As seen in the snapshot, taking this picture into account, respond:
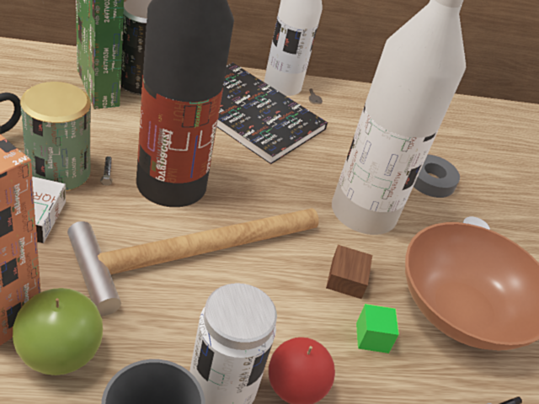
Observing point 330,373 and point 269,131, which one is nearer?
point 330,373

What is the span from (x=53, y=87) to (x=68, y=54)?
0.890 feet

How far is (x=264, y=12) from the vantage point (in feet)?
3.77

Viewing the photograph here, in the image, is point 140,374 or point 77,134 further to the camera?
point 77,134

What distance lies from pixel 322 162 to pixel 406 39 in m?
0.27

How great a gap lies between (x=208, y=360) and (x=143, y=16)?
19.86 inches

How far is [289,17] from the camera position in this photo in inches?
36.98

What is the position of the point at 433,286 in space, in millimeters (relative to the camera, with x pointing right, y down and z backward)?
(192, 99, -780)

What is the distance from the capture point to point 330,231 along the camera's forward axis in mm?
822

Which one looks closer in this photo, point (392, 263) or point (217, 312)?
point (217, 312)

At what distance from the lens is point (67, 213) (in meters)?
0.76

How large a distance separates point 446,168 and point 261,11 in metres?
0.44

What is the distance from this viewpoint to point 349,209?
0.82 meters

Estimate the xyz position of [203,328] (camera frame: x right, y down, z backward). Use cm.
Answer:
(-5.5, 10.6, -55.7)

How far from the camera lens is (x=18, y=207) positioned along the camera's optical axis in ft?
1.76

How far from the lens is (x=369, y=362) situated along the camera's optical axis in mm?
691

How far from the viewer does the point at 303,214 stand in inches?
31.44
